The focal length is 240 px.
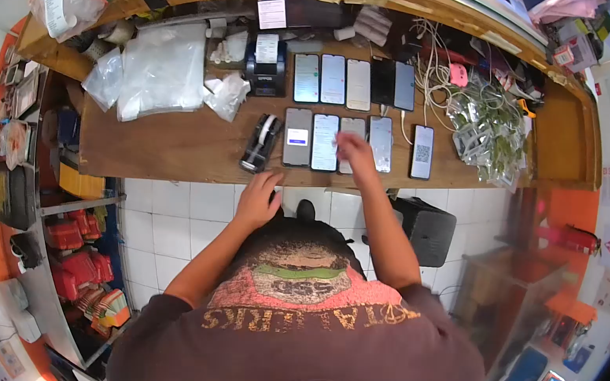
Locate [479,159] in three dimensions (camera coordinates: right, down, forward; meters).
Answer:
(0.666, -0.097, 0.739)

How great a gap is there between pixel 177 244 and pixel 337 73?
1.479 m

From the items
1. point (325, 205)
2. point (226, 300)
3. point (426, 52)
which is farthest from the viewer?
point (325, 205)

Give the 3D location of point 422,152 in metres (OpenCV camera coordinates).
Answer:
(0.376, -0.114, 0.698)

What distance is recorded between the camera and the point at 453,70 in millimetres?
679

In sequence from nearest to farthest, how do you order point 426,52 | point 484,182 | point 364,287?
point 364,287 → point 426,52 → point 484,182

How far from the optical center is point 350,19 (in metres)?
0.666

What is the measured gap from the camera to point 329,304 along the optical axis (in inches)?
10.13

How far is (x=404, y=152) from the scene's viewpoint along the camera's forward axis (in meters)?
0.702

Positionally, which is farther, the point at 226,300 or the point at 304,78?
the point at 304,78

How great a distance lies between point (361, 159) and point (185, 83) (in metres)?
0.554

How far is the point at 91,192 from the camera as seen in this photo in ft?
3.737

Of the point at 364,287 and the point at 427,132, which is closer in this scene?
the point at 364,287

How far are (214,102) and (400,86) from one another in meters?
0.581

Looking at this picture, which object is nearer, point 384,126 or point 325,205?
point 384,126

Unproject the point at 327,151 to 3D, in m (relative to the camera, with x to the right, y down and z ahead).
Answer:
(0.065, -0.108, 0.676)

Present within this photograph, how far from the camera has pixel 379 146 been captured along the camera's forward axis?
68.1 centimetres

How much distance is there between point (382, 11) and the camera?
0.607m

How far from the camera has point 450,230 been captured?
103.6 centimetres

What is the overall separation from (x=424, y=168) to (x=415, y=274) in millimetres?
399

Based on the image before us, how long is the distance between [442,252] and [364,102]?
0.864 metres

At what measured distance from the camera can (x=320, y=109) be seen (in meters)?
0.669

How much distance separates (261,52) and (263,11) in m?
0.134
